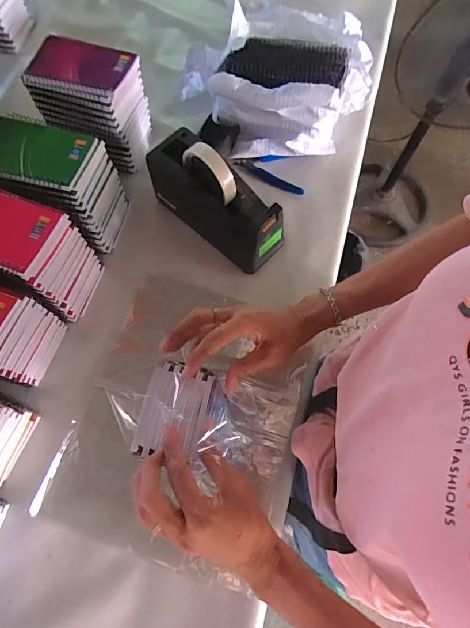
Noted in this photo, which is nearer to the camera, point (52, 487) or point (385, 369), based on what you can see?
point (385, 369)

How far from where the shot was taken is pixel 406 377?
10.43 inches

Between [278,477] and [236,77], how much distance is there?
52.4cm

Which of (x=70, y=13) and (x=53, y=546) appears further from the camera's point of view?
(x=70, y=13)

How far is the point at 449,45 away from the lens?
0.930 metres

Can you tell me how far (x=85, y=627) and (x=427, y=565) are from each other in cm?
37.9

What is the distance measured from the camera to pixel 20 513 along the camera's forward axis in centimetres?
43.2

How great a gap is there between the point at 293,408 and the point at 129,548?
0.248 m

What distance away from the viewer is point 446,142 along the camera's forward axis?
1.569 meters

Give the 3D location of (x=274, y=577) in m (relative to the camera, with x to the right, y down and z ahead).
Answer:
(0.032, 0.215, 0.310)

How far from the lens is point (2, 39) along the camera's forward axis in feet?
2.228

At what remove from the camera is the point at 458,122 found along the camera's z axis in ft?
3.333

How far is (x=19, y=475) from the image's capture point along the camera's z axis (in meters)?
0.450

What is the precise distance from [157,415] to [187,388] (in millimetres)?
37

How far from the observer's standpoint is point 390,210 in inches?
56.52

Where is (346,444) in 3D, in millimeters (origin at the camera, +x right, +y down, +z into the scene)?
(94, 111, 325)

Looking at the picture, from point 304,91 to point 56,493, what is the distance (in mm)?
586

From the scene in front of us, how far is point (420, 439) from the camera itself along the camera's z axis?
23.9cm

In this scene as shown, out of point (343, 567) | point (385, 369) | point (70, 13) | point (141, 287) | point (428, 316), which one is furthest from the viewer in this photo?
point (70, 13)

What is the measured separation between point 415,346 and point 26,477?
44.8 cm

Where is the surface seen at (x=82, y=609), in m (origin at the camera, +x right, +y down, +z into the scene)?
(-0.162, 0.315, 0.400)

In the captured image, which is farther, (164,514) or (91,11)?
(91,11)

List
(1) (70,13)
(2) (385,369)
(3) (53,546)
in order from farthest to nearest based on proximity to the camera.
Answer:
(1) (70,13) > (3) (53,546) > (2) (385,369)
